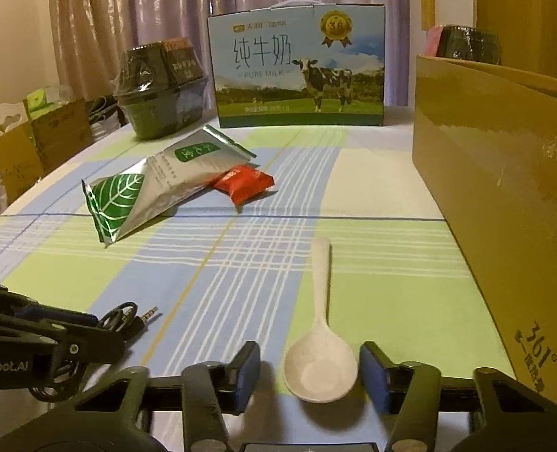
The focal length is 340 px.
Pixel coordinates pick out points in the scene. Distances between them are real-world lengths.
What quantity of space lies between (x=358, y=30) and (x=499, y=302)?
0.437m

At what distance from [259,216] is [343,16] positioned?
13.73 inches

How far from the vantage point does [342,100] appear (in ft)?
1.668

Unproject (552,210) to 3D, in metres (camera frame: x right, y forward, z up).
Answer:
(0.112, 0.109, 0.010)

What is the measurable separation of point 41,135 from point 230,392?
50.45 inches

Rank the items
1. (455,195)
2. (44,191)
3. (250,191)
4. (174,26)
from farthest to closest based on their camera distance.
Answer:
(174,26) > (44,191) > (250,191) > (455,195)

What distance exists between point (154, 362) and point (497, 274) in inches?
7.91

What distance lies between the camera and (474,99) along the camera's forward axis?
18.1 cm

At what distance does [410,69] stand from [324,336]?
1.372 m

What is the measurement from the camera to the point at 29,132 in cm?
93.8

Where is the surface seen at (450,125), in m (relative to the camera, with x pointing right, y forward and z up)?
(0.130, 0.234, 0.081)

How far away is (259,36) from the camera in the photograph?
0.477 metres

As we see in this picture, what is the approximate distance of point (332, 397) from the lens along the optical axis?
0.127 metres

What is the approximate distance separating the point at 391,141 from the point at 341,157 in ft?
0.318

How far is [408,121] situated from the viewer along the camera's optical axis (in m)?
0.541

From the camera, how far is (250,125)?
56.2 cm

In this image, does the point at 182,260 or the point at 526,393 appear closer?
the point at 526,393

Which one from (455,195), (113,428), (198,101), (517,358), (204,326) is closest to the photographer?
(113,428)

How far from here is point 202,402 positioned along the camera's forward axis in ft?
0.233

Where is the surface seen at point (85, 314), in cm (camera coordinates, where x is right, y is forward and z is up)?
(-11.5, 17.6, -4.9)

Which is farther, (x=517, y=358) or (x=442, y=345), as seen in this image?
(x=442, y=345)

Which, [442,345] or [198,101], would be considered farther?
[198,101]

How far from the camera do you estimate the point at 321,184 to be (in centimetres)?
34.7
